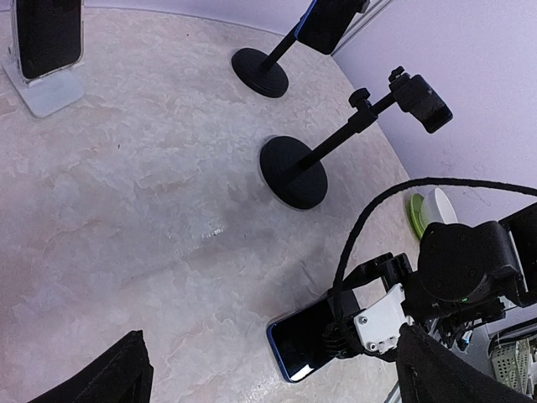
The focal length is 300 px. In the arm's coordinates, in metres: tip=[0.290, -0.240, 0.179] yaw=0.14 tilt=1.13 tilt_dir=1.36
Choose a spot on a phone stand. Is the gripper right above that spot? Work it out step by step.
Phone stand: pixel (45, 96)
Going straight down, the gripper lands at: (154, 355)
Error right in the picture ≈ -0.172 m
Error up in the picture ≈ 0.217 m
Picture right, in the arm's axes = (cos(yaw), sin(yaw)) = (cos(0.14), sin(0.14)) = (0.990, 0.140)
Picture up, in the arm's axes = (-sin(yaw), cos(yaw)) = (-0.140, 0.990)
Move = error right × picture right + error up × picture up = -0.172 × (0.990, 0.140) + 0.217 × (-0.140, 0.990) = (-0.201, 0.191) m
Target = tip + move = (0.290, -0.240) + (-0.201, 0.191) = (0.089, -0.049) m
Distance to move = √((-0.201)² + 0.191²) = 0.277 m
Lined up (within 0.02 m)? 0.277 ≥ 0.02, so no
